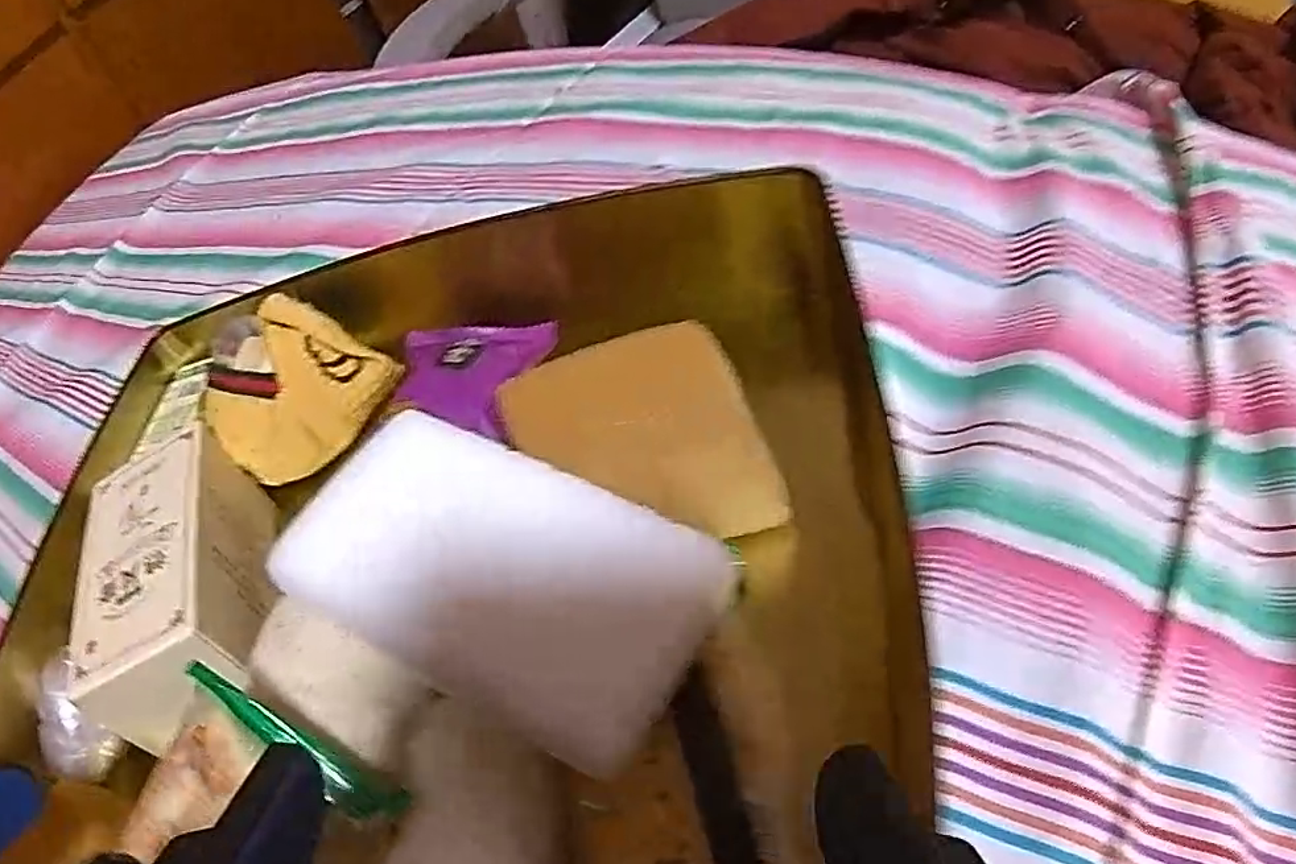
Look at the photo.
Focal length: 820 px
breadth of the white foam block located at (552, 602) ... 54 mm
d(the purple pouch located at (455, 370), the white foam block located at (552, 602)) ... 116 mm
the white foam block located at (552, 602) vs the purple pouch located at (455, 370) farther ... The purple pouch
